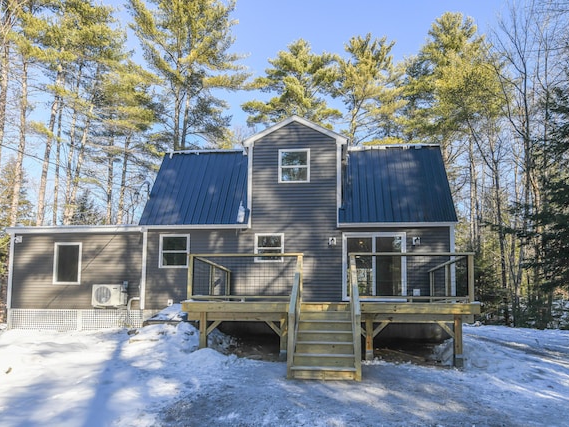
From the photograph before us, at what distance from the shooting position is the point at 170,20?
1927cm

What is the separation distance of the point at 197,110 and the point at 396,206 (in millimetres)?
13749

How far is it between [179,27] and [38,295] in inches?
531

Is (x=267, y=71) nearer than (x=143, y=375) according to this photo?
No

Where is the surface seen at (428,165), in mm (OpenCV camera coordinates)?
(3974, -1324, 11413)

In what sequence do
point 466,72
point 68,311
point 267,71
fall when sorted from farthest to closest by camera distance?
point 267,71 → point 466,72 → point 68,311

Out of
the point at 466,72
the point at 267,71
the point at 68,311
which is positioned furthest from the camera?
the point at 267,71

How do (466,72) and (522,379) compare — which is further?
(466,72)

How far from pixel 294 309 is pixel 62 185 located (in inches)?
831

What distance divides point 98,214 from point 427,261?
20.6m

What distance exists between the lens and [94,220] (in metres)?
24.1

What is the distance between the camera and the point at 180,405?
14.7 ft

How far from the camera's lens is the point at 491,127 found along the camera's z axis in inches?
706

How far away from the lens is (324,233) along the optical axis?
10.5 m

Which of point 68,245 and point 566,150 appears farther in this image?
point 68,245

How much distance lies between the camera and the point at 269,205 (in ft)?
35.6

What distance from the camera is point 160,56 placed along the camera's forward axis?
19489mm

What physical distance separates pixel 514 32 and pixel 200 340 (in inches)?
616

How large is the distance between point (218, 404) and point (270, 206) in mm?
6696

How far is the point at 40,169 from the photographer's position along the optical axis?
1819 cm

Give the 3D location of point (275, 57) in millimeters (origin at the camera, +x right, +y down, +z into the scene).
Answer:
(-475, -8295, 22050)

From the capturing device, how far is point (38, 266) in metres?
11.8

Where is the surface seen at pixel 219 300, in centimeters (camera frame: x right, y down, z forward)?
(-142, 191, 910)
